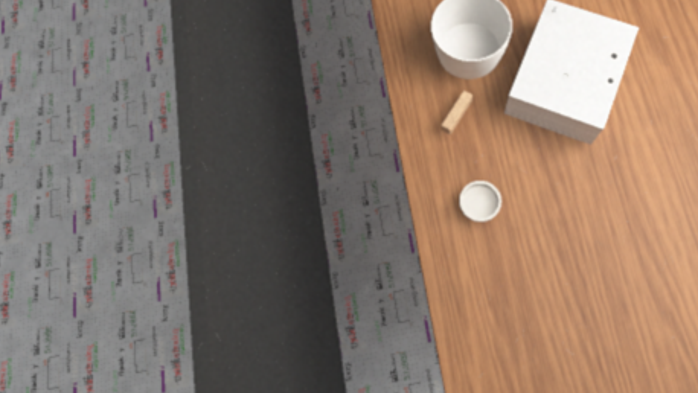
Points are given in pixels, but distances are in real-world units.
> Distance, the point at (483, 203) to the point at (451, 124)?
About 12.2 centimeters
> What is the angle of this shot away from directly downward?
About 16°
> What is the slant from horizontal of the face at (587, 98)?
About 0°
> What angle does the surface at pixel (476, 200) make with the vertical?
About 90°
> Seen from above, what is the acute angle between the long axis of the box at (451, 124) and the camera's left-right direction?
About 56°
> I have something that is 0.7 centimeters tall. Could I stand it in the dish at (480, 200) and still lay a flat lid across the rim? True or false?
True
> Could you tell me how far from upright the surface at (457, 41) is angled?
About 90°
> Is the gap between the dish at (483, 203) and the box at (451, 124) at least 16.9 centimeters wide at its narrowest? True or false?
False
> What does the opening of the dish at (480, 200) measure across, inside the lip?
About 5.0 centimeters
